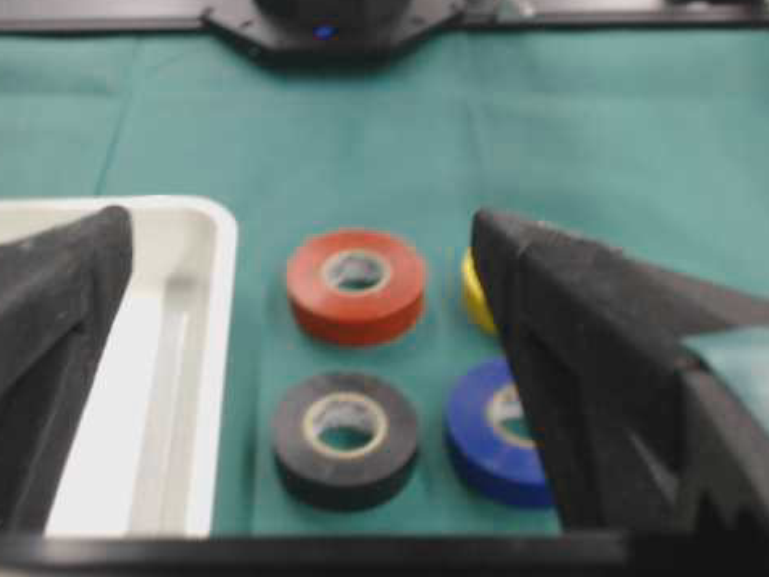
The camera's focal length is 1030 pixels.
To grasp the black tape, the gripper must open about 6.3 cm.
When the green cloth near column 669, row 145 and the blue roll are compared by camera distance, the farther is the green cloth.
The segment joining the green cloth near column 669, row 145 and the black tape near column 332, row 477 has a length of 35.6 cm.
